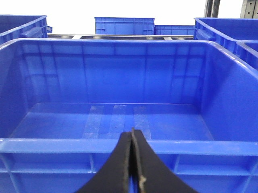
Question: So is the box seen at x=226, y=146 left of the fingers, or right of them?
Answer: right

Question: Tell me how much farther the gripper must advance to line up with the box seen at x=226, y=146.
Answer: roughly 0.030 m

